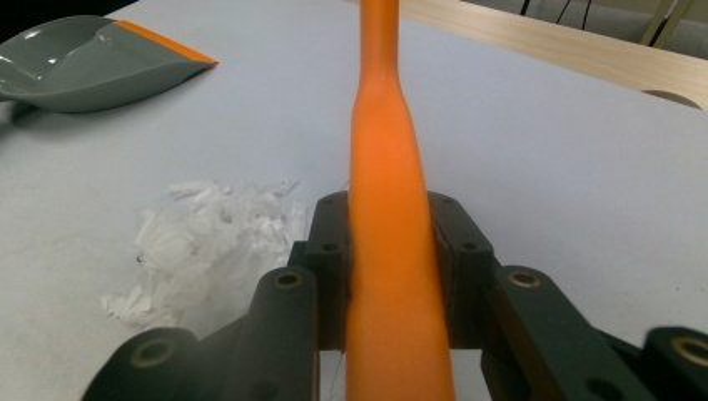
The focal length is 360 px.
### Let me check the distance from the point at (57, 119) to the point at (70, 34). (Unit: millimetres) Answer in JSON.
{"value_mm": 134}

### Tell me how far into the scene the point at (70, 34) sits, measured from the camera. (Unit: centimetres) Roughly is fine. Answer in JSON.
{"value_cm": 38}

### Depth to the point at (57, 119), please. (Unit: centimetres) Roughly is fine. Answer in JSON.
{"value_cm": 31}

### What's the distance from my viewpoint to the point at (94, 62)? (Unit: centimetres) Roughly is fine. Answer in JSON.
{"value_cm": 36}

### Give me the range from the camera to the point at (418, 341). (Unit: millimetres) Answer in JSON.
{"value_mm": 69}

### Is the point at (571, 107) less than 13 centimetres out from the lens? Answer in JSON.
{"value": false}

